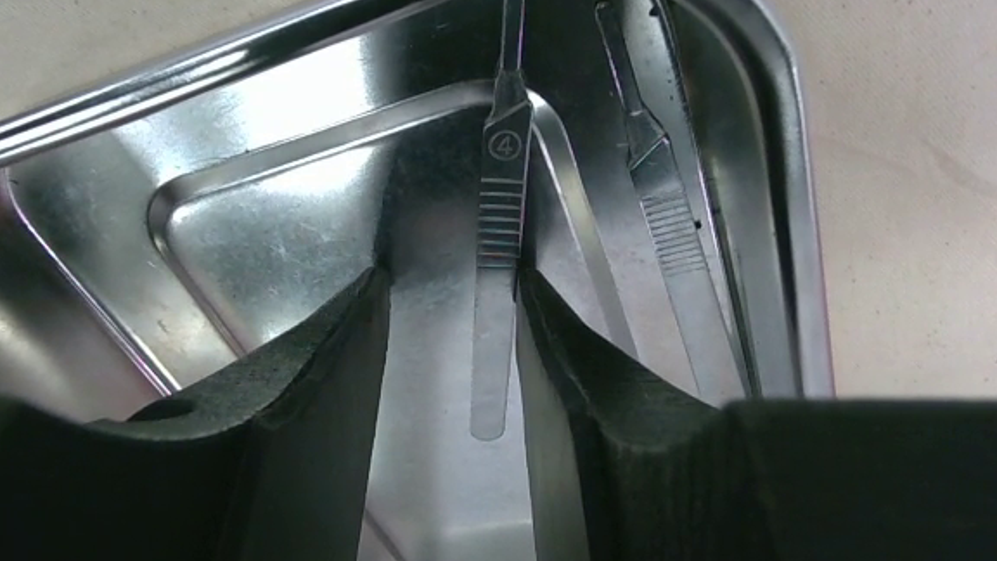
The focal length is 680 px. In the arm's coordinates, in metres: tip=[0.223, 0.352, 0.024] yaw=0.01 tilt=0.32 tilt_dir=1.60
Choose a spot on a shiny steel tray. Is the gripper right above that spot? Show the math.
Shiny steel tray: pixel (135, 229)
Going straight down, the gripper lands at: (450, 278)
Gap right in the image ≈ -0.069 m
Gap up in the image ≈ 0.012 m
Image right, in the arm's axes = (cos(yaw), sin(yaw)) = (cos(0.01), sin(0.01)) = (1.000, 0.010)
Image up, in the arm's axes = (-sin(yaw), cos(yaw)) = (-0.010, 1.000)
Move = gap right · image right + gap up · image up = -0.069 · (1.000, 0.010) + 0.012 · (-0.010, 1.000) = (-0.069, 0.011) m
New position = tip + move = (0.223, 0.352) + (-0.069, 0.011) = (0.154, 0.363) m
Length of the move = √((-0.069)² + 0.011²) = 0.070 m
Lined up (within 0.02 m)? 0.070 ≥ 0.02, so no
